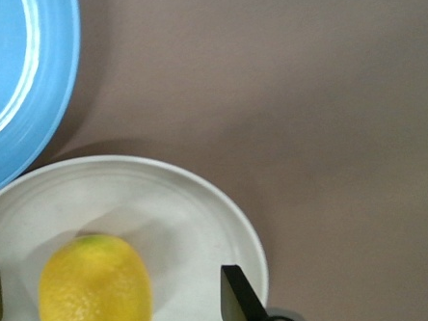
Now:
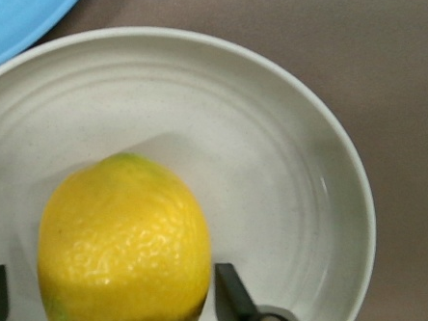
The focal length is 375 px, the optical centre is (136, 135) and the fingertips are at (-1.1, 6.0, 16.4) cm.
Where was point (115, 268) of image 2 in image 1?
[87, 316]
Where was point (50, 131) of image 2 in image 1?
[38, 214]
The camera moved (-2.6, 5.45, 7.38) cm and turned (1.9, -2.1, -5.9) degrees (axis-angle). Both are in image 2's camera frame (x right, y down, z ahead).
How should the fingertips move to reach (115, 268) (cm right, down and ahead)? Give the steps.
Same point in image 1: (87, 316)
Lens distortion: small
Without the rotation = (87, 316) rotated by (-1.9, 2.1, 5.9) degrees = (81, 325)
Disparity in y = 325 - 268 = 57 px
Pixels from centre = 325 - 135 = 190 px
Depth = (focal length * move down - pixels from centre * move ahead) / disparity = (375 * 5.45 - 190 * 7.38) / 57 = (2043.75 - 1402.2) / 57 = 641.55 / 57 = 11.3 cm
Right of the camera = (x - centre x) * depth / focal length = (115 - 136) * 11.3 / 375 = -0.6 cm
Down from the camera = (y - centre y) * depth / focal length = (268 - 135) * 11.3 / 375 = 4.0 cm
Offset = (right, down, depth) - fingertips = (-0.6, 4.0, 11.3) - (-1.1, 6.0, 16.4) = (0.5, -2.0, -5.1) cm
Between the fingers? no
